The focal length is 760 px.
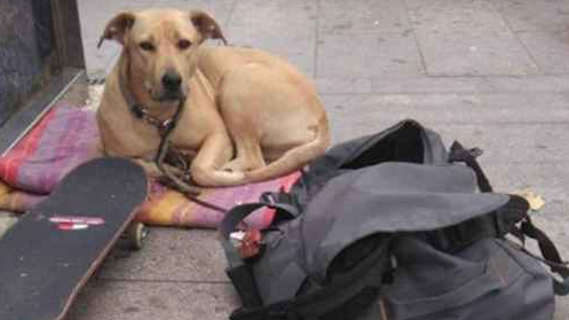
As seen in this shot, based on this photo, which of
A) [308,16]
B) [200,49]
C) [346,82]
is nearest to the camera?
[200,49]

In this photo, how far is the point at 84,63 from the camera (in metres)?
5.22

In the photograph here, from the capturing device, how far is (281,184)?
3.74 m

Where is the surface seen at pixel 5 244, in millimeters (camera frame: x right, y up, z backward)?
(-1095, -332, -2938)

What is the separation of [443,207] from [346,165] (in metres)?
0.91

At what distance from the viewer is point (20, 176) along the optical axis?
364cm

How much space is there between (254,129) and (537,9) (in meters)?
4.25

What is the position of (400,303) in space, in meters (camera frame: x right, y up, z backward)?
(0.36, -0.45, -2.39)

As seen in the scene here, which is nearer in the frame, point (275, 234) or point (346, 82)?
point (275, 234)

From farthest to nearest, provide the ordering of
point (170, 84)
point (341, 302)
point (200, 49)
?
point (200, 49) > point (170, 84) > point (341, 302)

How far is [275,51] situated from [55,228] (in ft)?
11.2

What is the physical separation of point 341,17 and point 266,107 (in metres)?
3.38

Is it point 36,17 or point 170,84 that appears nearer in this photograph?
point 170,84

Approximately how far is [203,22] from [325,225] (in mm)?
1643

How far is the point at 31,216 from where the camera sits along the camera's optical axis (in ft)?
10.4

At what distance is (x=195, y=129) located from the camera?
384 cm

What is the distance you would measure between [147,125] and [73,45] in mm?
1667

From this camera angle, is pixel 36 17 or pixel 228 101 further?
pixel 36 17

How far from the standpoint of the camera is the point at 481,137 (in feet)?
14.5

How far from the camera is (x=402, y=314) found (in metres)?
2.39

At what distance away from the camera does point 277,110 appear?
12.9 ft

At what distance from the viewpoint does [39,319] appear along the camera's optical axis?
8.00 feet

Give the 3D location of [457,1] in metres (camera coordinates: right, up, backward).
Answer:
(1.68, 1.54, -7.47)
